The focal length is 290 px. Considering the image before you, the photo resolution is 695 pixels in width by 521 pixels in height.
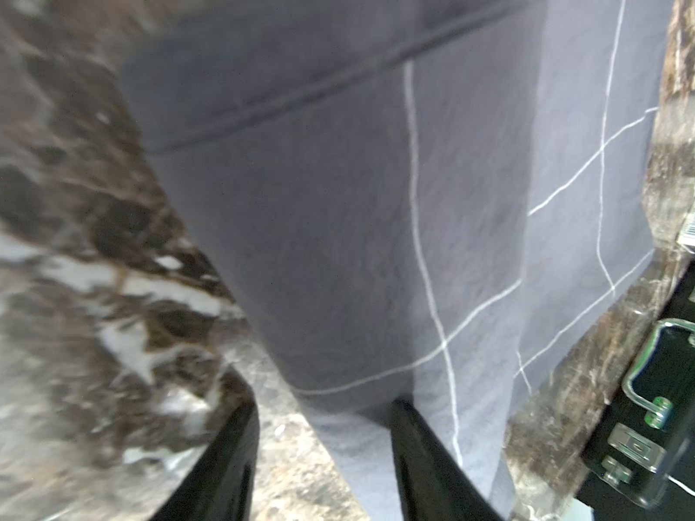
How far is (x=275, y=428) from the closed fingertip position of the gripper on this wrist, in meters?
0.02

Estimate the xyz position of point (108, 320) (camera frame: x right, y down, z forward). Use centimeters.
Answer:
(-5.5, 1.3, 6.3)

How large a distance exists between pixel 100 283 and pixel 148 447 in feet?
0.15

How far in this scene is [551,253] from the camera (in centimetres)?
14.3

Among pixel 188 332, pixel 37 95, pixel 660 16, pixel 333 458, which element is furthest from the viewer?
pixel 660 16

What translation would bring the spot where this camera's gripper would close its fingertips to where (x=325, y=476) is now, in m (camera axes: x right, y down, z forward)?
(-0.002, 0.037, 0.029)

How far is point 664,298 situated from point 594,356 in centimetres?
19.1

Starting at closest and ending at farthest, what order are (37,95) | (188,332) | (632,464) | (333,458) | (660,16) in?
(37,95), (188,332), (333,458), (660,16), (632,464)

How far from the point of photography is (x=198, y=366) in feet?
0.26

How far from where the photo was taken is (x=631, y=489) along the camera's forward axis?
358 millimetres

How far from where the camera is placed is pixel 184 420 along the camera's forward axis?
8.1 centimetres

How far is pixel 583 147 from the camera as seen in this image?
0.418 ft

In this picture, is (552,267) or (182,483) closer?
(182,483)

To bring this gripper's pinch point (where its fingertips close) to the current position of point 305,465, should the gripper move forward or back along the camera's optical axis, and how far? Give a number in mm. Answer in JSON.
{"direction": "forward", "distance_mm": 20}

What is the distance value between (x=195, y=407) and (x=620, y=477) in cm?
49.7

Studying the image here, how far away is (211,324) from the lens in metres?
0.08

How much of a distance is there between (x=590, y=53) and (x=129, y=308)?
0.538ft

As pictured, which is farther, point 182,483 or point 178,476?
point 178,476

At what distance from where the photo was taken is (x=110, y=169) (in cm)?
5.6

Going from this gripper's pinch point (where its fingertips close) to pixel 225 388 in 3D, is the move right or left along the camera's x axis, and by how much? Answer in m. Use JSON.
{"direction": "left", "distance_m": 0.029}

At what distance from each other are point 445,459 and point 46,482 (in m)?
0.10

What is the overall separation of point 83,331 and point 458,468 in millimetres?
89

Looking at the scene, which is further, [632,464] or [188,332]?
[632,464]

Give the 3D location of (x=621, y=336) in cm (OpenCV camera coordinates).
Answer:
(29.5, 7.7, 34.1)

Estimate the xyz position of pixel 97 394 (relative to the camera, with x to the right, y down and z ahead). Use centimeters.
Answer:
(-6.1, 3.0, 6.6)

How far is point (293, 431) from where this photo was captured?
10.7 cm

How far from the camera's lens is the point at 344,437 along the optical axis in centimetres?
10.3
